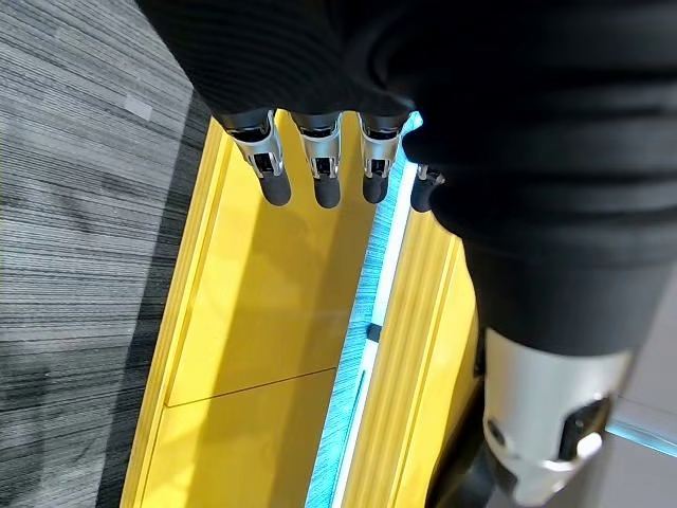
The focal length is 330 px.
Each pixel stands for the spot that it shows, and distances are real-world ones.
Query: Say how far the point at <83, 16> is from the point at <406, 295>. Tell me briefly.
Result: I get 0.629 metres.
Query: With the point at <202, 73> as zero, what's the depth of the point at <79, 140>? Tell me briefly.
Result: By about 0.426 metres.
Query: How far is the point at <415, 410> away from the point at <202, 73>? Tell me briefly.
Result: Estimated: 0.239 metres.
